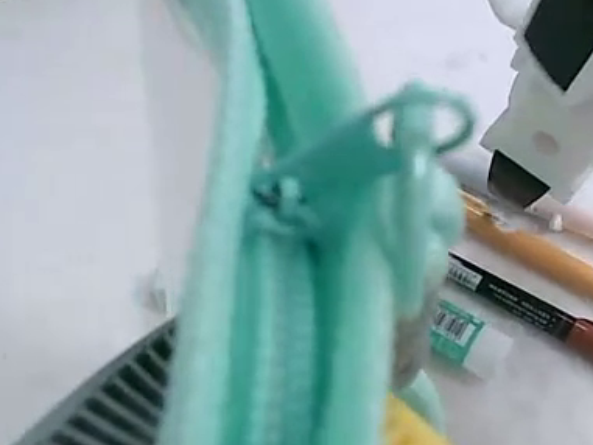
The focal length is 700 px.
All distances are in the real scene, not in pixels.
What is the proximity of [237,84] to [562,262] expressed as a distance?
0.235 metres

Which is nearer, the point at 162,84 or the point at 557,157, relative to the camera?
the point at 557,157

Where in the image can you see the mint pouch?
(245, 217)

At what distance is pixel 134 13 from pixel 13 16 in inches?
2.81

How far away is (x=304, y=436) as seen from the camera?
0.091 meters

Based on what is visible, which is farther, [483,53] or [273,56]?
[483,53]

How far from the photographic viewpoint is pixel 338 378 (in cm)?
9.3

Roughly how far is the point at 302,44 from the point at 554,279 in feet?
0.761

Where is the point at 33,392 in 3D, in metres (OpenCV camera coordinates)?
(-0.102, 0.066, 0.272)

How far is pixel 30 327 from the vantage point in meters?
0.289

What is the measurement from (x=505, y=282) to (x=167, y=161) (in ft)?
0.542

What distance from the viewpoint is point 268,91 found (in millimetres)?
107

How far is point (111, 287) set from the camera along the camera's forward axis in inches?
11.83

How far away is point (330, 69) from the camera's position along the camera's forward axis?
104 millimetres

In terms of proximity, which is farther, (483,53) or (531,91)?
(483,53)

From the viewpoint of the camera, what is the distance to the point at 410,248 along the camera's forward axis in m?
0.099

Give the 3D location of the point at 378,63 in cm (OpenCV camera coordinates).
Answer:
(4.5, -8.8, 38.6)

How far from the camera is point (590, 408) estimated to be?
0.270 metres
